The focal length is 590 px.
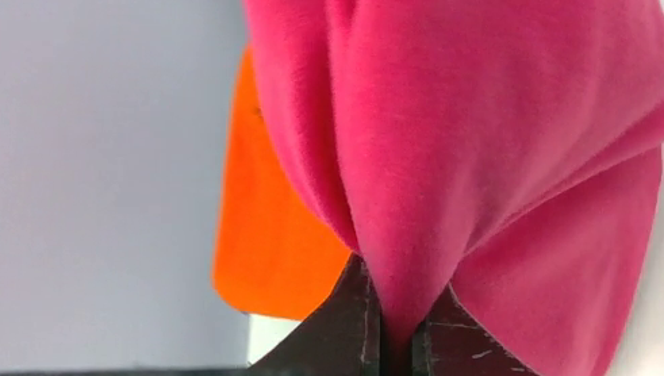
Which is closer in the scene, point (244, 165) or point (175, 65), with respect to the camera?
point (244, 165)

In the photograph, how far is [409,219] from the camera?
10.1 cm

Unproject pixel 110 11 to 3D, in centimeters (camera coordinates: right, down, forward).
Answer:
(-18.3, -14.7, 50.9)

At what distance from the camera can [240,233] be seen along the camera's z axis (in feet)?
1.316

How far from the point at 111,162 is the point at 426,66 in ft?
1.474

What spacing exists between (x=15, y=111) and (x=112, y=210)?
0.103m

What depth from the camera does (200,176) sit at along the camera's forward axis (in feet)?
1.843

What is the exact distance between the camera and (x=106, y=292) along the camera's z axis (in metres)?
0.500

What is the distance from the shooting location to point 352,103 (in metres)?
0.106

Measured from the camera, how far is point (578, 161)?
123 millimetres

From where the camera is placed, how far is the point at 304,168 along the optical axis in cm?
11.4

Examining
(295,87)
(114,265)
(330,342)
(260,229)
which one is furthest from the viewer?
(114,265)

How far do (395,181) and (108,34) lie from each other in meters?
0.467

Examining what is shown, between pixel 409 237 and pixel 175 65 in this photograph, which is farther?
pixel 175 65

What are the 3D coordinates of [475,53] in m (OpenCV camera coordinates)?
(0.027, -0.025, 0.106)

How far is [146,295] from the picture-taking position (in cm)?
52.3

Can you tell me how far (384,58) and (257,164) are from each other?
0.307 meters

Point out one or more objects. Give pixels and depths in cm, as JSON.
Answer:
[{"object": "orange shirt", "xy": [269, 231], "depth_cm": 38.6}, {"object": "magenta shirt", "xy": [491, 71], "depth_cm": 10.7}]
